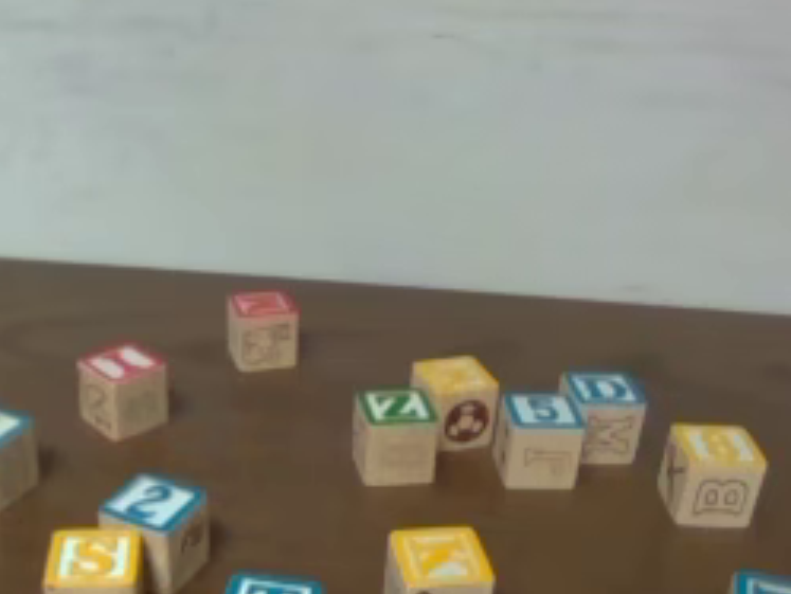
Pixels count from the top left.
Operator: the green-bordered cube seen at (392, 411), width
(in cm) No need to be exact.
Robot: About 3 cm across.
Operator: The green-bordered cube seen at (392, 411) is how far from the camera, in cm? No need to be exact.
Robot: Depth: 42 cm.
